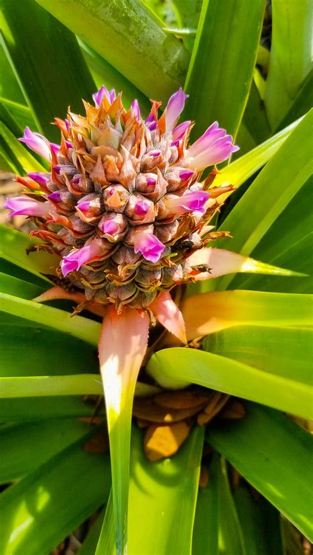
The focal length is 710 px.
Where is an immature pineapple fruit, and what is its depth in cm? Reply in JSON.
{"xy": [123, 198], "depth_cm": 25.6}
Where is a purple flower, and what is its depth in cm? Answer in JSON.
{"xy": [210, 148], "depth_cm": 27.6}
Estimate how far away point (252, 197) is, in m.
0.30
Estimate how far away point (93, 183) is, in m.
0.26
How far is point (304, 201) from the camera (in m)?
0.32
